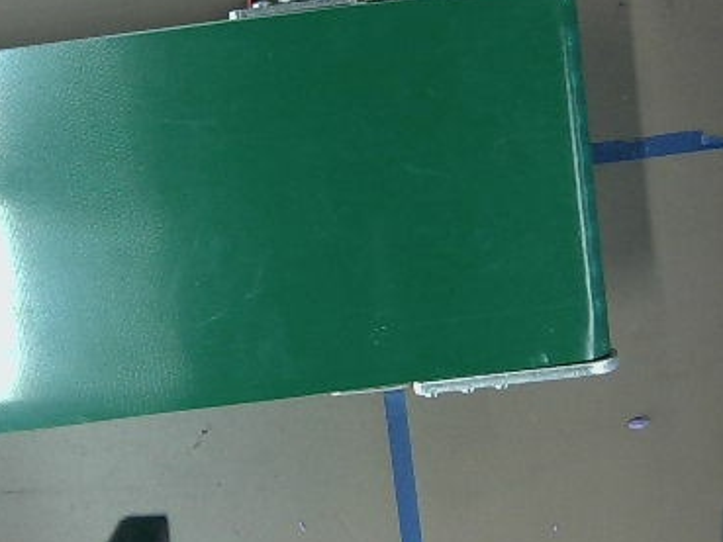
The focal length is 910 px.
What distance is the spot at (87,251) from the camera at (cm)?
Maybe 36.0 centimeters.
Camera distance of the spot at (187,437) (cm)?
The spot at (187,437) sits about 44.7 centimeters away.
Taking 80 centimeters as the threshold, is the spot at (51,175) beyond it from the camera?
No
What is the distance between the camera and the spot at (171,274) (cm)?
Roughly 36.1 centimeters from the viewpoint.
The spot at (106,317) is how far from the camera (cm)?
The depth is 36.5 centimeters.
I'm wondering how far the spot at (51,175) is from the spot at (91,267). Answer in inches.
I'd say 1.5 inches.
